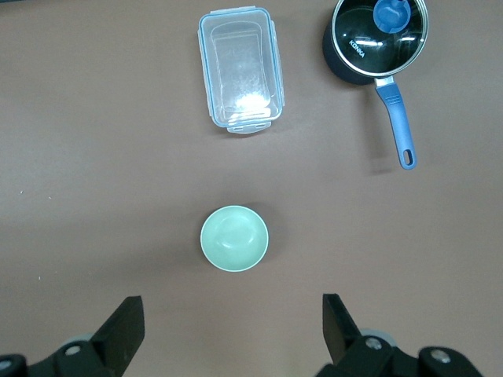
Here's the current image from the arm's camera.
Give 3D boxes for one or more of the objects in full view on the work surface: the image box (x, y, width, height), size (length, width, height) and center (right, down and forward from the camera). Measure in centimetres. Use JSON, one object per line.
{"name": "clear plastic food container", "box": [198, 6, 87, 128], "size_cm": [22.1, 14.3, 5.5], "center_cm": [-1.7, -22.0, 58.8]}
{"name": "mint green bowl", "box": [200, 206, 69, 66], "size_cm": [13.4, 13.1, 2.5], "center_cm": [-3.4, 10.3, 63.3]}

